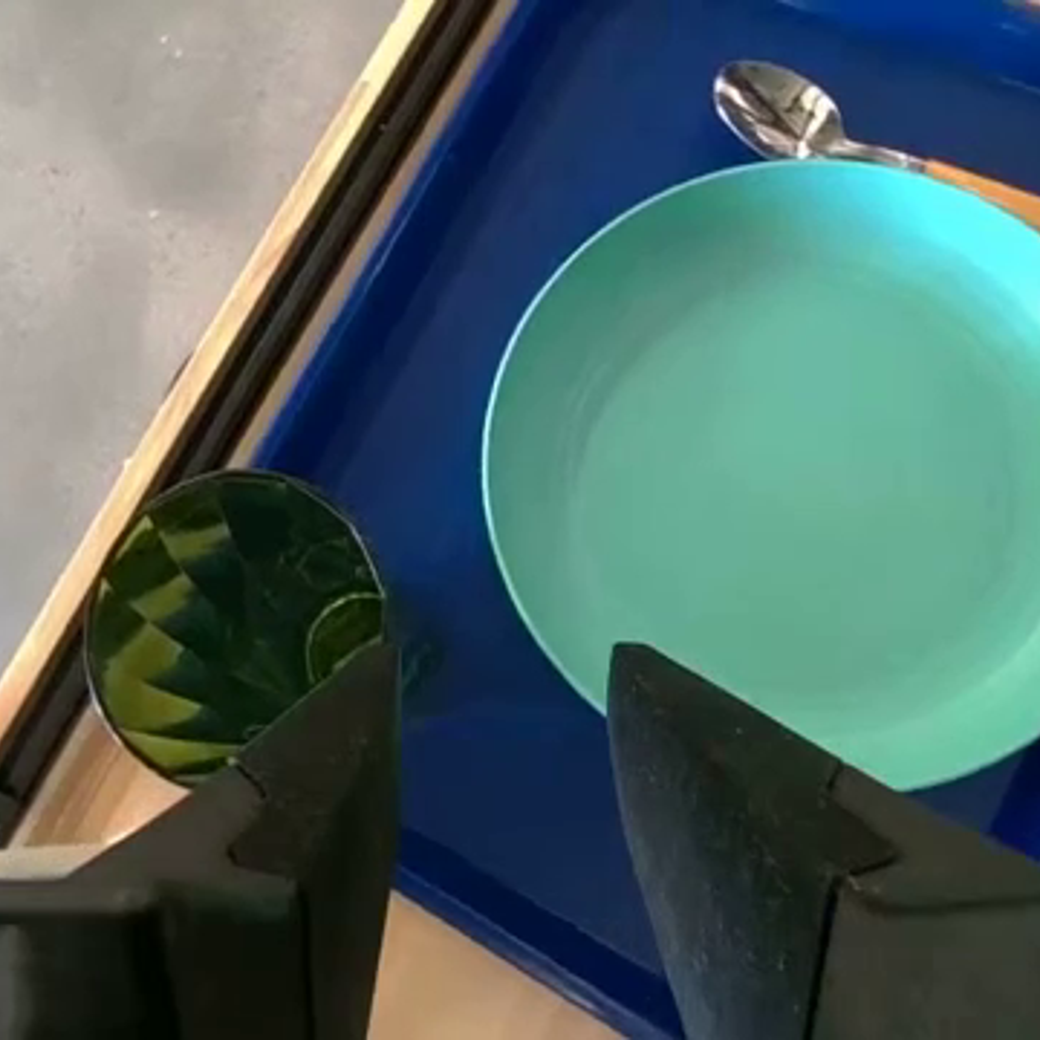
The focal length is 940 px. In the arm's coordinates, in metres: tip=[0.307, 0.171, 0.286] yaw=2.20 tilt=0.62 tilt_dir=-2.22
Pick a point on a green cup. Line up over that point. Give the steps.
Green cup: pixel (232, 625)
Where the gripper would land: (603, 743)
Gap right in the image ≈ -0.126 m
Gap up in the image ≈ 0.040 m
Image right, in the arm's axes = (cos(yaw), sin(yaw)) = (cos(2.20), sin(2.20)) = (-0.589, 0.808)
Image up, in the arm's axes = (-sin(yaw), cos(yaw)) = (-0.808, -0.589)
Move = gap right × image right + gap up × image up = -0.126 × (-0.589, 0.808) + 0.040 × (-0.808, -0.589) = (0.042, -0.125) m
Goal = tip + move = (0.307, 0.171) + (0.042, -0.125) = (0.349, 0.046) m
Distance to move = √(0.042² + (-0.125)²) = 0.132 m
Lined up before the move (within 0.02 m)? 0.132 ≥ 0.02, so no
